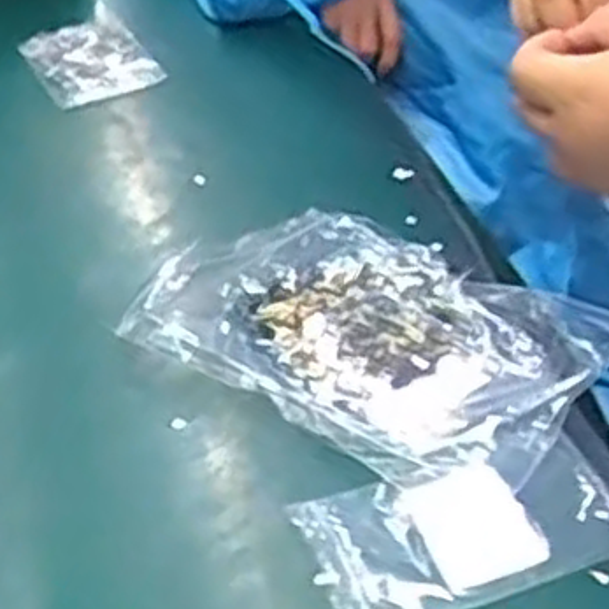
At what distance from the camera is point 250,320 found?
0.696 meters

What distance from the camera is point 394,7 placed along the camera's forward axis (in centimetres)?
111.1

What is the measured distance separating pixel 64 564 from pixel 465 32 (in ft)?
2.451

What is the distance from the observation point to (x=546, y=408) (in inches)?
22.89

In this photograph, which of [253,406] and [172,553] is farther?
[253,406]

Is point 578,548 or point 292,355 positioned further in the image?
point 292,355

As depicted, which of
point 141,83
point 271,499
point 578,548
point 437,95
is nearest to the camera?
point 578,548

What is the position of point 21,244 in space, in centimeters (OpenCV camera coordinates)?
(-19.0, -3.9, 80.8)

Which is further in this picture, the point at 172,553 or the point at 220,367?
the point at 220,367

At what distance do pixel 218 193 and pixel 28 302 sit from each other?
170mm

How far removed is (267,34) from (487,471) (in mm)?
555

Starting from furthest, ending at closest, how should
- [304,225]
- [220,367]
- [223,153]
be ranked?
[223,153] > [304,225] > [220,367]

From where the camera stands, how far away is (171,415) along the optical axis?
645mm

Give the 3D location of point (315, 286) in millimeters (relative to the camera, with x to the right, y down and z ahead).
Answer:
(7, -11, 714)

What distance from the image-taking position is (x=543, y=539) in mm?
533

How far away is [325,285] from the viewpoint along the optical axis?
28.10 inches

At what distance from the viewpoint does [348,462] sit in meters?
0.586

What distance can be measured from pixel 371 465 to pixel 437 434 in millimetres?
39

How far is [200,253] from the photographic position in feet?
2.456

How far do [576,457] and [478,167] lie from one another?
2.115 feet

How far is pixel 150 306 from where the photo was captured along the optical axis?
2.258 feet

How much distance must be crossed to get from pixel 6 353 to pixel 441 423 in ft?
0.886

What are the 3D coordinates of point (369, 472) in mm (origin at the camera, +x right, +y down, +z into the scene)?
(32, 84, 576)
